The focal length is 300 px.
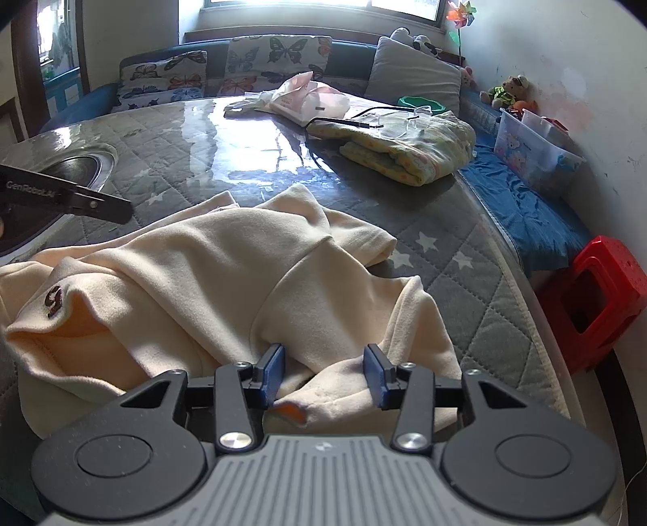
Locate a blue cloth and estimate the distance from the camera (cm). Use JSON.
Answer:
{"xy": [530, 219], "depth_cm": 88.4}

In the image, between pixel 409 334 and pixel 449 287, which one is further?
pixel 449 287

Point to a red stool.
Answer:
[599,300]

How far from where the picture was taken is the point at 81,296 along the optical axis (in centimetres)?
11.1

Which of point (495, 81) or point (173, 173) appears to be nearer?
point (173, 173)

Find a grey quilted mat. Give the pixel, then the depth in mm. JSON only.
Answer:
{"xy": [457, 291], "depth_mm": 225}

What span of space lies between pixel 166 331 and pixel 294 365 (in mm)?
66

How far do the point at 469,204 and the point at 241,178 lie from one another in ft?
0.859

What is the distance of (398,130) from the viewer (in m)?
0.344

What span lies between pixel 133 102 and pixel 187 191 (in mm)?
1671

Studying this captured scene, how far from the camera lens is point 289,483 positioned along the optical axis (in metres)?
0.044

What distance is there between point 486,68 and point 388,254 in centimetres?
221.5

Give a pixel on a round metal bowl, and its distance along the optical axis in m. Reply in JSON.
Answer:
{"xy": [81, 166], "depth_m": 0.327}

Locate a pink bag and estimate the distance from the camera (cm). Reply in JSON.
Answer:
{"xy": [307, 101], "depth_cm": 38.1}

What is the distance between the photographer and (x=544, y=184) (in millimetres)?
1018

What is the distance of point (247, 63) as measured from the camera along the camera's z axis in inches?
54.57

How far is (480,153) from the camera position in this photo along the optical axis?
1224mm

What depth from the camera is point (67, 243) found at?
21.8 cm

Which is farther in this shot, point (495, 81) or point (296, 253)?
point (495, 81)

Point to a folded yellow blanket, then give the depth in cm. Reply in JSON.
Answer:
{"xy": [409, 150], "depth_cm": 29.5}

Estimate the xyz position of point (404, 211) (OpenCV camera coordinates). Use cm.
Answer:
(8.3, -6.9, 29.1)

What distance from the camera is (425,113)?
0.382 meters

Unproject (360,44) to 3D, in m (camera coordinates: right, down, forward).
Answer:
(0.240, -1.521, 1.494)
